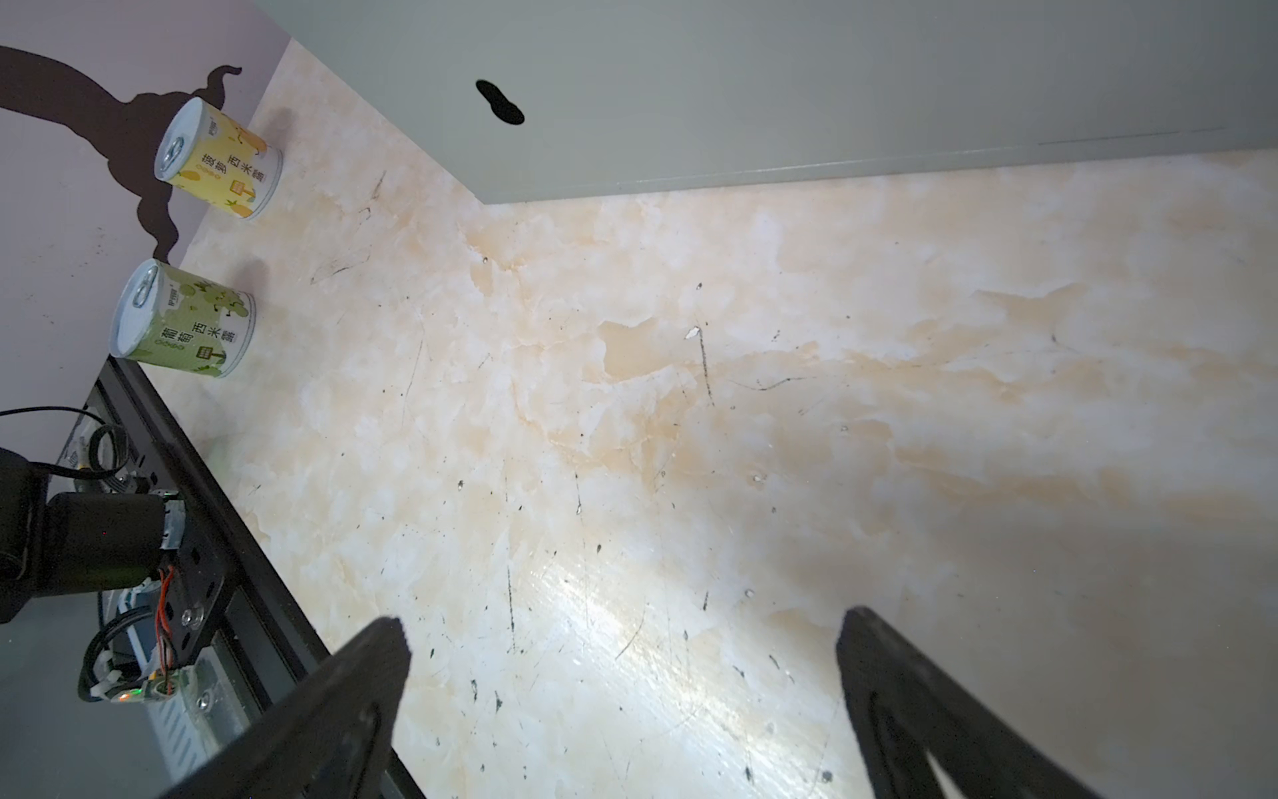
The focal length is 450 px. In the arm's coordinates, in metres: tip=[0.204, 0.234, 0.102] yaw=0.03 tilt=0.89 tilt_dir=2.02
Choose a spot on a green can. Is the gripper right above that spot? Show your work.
Green can: pixel (184, 318)
Going straight down, the gripper lands at: (723, 591)
Offset right in the picture ~ -0.388 m
Offset up in the picture ~ 0.170 m
Picture right, in the arm's axes = (cos(yaw), sin(yaw)) = (cos(0.03), sin(0.03)) = (1.000, 0.030)
Picture up, in the arm's axes = (-sin(yaw), cos(yaw)) = (-0.030, 1.000)
Move = offset right * picture right + offset up * picture up = -0.388 * (1.000, 0.030) + 0.170 * (-0.030, 1.000) = (-0.393, 0.158) m
Target = tip + move = (0.204, 0.234) + (-0.393, 0.158) = (-0.189, 0.392) m
Length of the move = sqrt((-0.393)**2 + 0.158**2) = 0.424 m
Lined up (within 0.02 m)? 0.424 >= 0.02, so no
